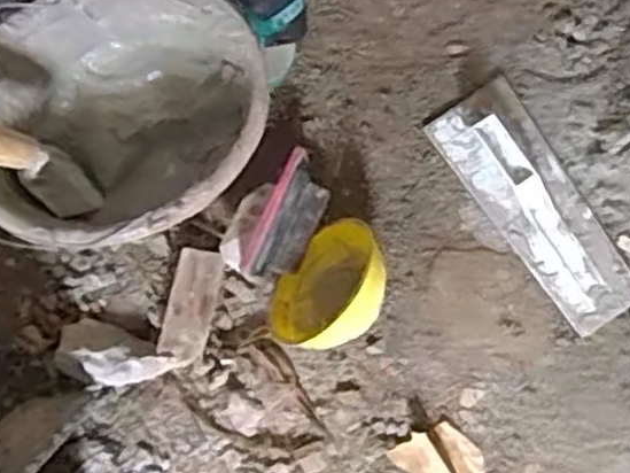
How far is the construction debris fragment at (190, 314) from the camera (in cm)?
89.2
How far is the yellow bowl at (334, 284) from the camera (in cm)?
85.6
